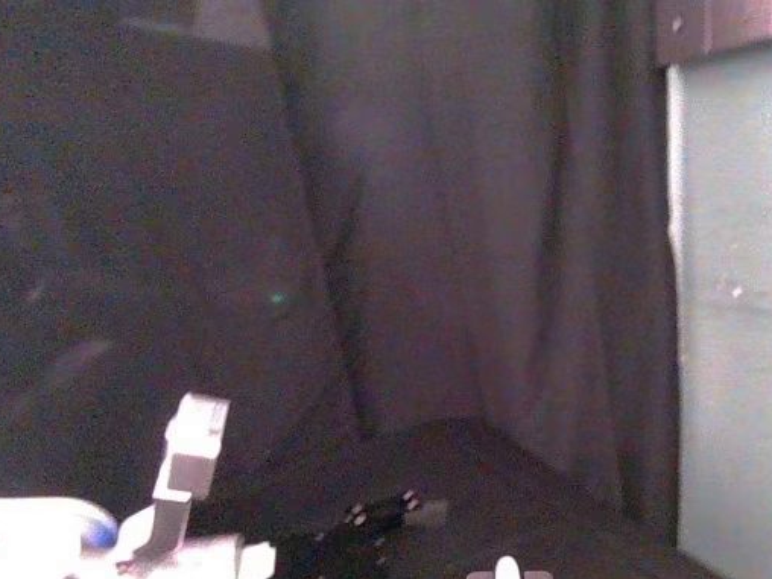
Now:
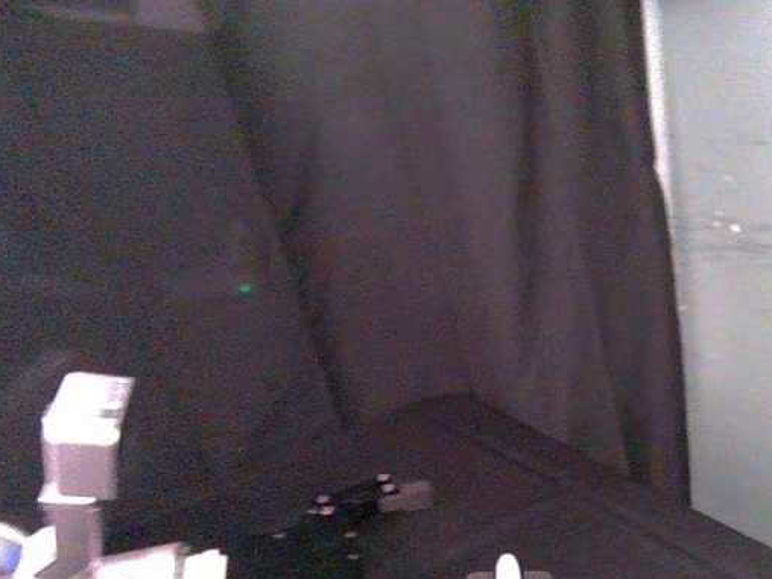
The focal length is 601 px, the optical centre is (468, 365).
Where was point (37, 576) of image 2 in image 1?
[134, 553]
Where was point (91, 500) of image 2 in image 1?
[188, 499]
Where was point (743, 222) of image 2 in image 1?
[745, 286]
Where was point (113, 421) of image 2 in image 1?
[217, 438]
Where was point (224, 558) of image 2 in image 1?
[273, 551]
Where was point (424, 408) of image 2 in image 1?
[437, 428]
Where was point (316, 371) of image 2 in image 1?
[342, 386]
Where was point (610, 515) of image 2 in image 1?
[600, 545]
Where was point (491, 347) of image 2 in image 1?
[504, 377]
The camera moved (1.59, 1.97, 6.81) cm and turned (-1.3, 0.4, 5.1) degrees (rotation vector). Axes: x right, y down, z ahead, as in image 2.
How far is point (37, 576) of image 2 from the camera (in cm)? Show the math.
In image 1: (134, 553)
Lens distortion: small
With the camera's turn undone = (134, 553) rotated by (1.3, -0.4, -5.1) degrees = (148, 568)
Parallax in x = 148 - 37 = 111 px
Pixels from centre = 148 - 468 = -320 px
Depth = (focal length × move right - pixels from centre × move ahead) / parallax = (601 × 1.59 - (-320) × 6.81) / 111 = (955.59 - (-2179.2)) / 111 = 3134.79 / 111 = 28.2 cm
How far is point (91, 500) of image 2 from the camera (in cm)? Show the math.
In image 1: (188, 499)
Lens distortion: small
With the camera's turn undone = (188, 499) rotated by (1.3, -0.4, -5.1) degrees = (197, 510)
Parallax in x = 197 - 91 = 106 px
Pixels from centre = 197 - 468 = -271 px
Depth = (focal length × move right - pixels from centre × move ahead) / parallax = (601 × 1.59 - (-271) × 6.81) / 106 = (955.59 - (-1845.51)) / 106 = 2801.1 / 106 = 26.4 cm
